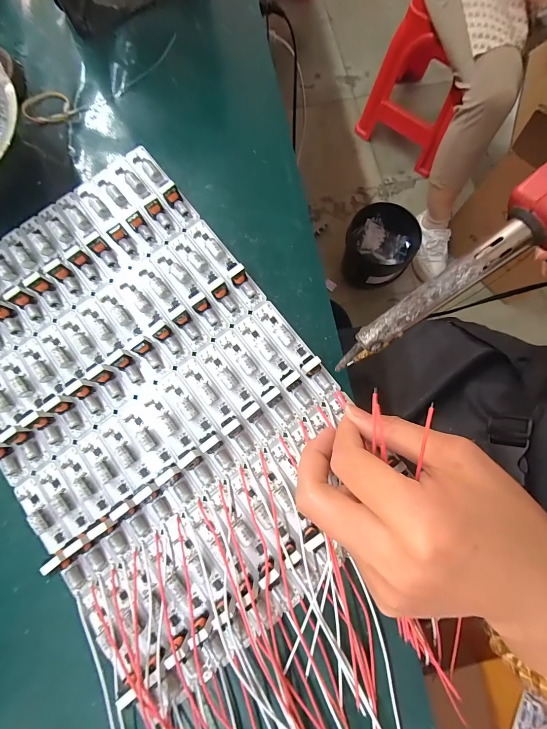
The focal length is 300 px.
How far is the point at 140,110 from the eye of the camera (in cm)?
24.8

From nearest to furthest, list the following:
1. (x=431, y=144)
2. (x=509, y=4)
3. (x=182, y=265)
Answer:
(x=182, y=265) < (x=509, y=4) < (x=431, y=144)

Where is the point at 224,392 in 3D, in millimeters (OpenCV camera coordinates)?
(-31, 18, 192)

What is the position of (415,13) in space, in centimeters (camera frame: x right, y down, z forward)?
(36.8, -91.1, 78.9)

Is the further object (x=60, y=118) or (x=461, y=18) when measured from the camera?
(x=461, y=18)

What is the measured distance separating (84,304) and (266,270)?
0.409ft

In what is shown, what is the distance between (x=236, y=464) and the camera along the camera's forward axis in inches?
7.27

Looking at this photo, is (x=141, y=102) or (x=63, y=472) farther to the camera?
(x=141, y=102)

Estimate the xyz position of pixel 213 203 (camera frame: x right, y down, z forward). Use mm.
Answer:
(-43, -115, 219)

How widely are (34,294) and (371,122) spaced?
1.255m

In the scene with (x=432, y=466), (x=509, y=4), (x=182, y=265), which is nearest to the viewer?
(x=432, y=466)

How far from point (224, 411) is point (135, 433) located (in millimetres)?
57

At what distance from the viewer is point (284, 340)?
190mm

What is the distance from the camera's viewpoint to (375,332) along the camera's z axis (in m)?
0.157

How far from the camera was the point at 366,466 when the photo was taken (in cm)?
13.2

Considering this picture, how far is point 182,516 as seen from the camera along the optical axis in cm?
18.0

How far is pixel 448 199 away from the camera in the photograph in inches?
32.78

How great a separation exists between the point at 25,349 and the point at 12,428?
53mm

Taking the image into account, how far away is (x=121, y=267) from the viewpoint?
0.686 ft

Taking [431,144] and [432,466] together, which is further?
[431,144]

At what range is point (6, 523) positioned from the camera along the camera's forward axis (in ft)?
0.600

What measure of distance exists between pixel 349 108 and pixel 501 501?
1.477 m

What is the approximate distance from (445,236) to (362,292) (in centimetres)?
28.3
